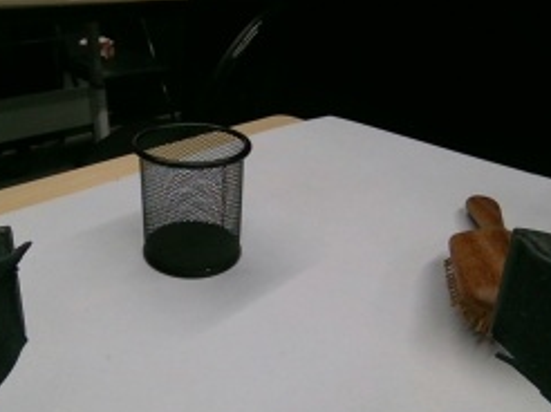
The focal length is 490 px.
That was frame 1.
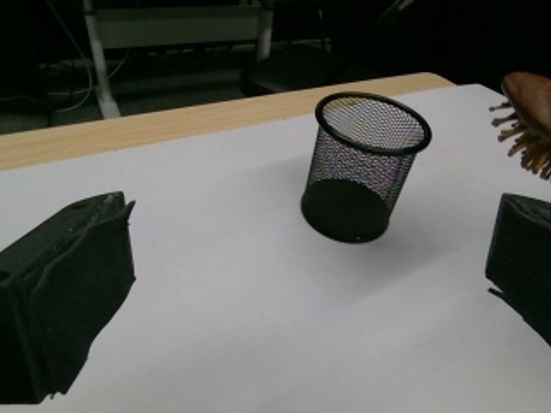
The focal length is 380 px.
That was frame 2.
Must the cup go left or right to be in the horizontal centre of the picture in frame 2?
Left

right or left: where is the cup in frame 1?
Left

